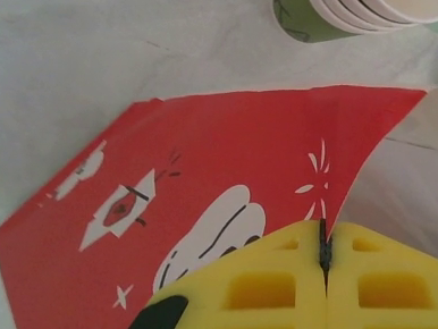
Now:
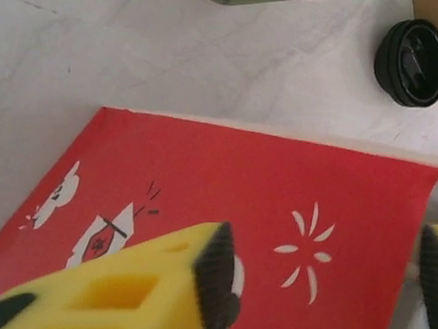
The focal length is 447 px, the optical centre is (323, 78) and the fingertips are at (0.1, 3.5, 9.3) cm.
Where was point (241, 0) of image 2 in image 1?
[318, 37]
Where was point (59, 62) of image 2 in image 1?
[170, 90]
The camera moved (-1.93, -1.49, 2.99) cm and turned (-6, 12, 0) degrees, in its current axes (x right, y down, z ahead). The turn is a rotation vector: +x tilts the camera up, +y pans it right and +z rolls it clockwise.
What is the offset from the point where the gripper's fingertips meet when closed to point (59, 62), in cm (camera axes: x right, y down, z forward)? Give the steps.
Same point in image 1: (170, 90)
Lens distortion: small
Without the rotation = (170, 90) rotated by (6, -12, 0) degrees = (55, 42)
Shift in y = 42 - 62 = -20 px
Pixels from centre = 42 - 78 = -36 px
Depth = (focal length · move down - pixels from centre · move ahead) / shift = (447 · (-1.49) - (-36) · 2.99) / (-20) = (-666.03 - (-107.64)) / (-20) = -558.39 / (-20) = 27.9 cm
Right of the camera ≈ -16.7 cm
Down from the camera ≈ -1.0 cm
Offset = (right, down, depth) - fingertips = (-16.7, -1.0, 27.9) - (0.1, 3.5, 9.3) = (-16.8, -4.5, 18.6) cm
Would closing now pinch that exact spot? no
